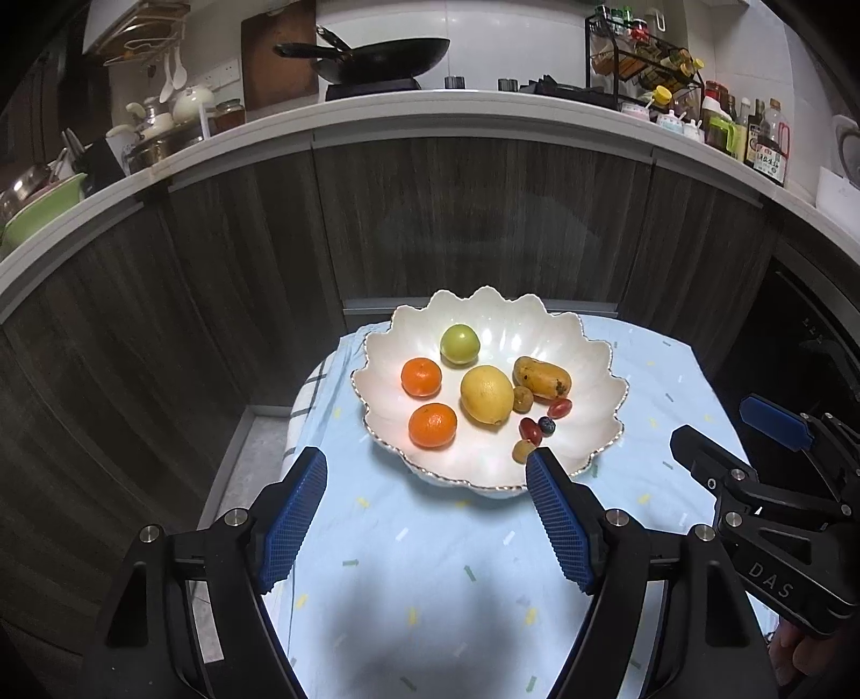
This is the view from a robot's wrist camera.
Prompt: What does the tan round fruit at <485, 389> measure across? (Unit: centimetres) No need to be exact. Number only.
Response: 5

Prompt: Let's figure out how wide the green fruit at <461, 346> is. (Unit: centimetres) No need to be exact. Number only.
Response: 5

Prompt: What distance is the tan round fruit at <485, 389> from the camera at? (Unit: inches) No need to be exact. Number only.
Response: 13

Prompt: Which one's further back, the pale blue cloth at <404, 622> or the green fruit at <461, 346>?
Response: green fruit

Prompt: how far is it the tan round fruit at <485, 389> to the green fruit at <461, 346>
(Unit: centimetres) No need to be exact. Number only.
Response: 8

